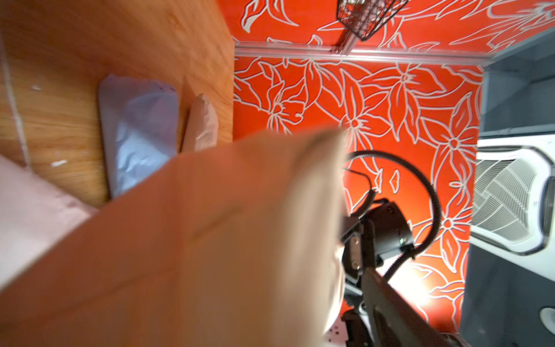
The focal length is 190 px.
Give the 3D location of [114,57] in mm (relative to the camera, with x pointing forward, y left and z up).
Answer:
(202, 173, 108)

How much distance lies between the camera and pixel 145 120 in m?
0.188

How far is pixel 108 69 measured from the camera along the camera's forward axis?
0.640ft

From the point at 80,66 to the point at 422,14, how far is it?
0.751 m

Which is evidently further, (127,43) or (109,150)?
(127,43)

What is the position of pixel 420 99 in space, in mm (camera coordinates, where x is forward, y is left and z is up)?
(740, -532, 242)

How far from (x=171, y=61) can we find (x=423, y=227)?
0.941 m

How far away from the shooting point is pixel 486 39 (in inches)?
25.07

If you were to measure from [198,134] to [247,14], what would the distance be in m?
0.433

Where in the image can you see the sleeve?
(210, 240)

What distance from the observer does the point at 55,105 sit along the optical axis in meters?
0.151

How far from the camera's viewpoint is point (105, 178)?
7.69 inches

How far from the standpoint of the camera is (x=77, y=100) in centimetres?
16.7

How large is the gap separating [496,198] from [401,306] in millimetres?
2381

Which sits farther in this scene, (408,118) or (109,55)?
(408,118)

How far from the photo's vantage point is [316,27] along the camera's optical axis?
61.1cm

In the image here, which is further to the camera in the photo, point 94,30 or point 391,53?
point 391,53

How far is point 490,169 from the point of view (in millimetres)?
1711
